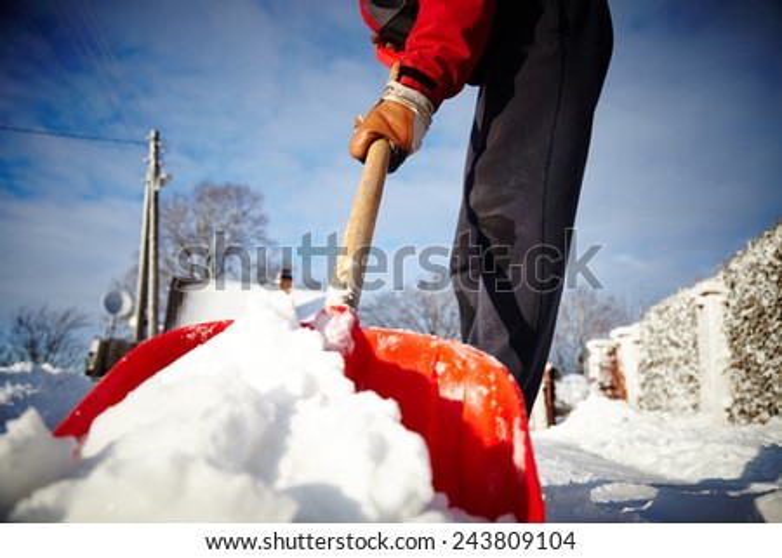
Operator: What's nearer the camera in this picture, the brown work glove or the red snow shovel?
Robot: the red snow shovel
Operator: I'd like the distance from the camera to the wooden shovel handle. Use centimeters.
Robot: 73.9 cm
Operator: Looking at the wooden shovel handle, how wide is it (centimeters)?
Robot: 3.7 cm
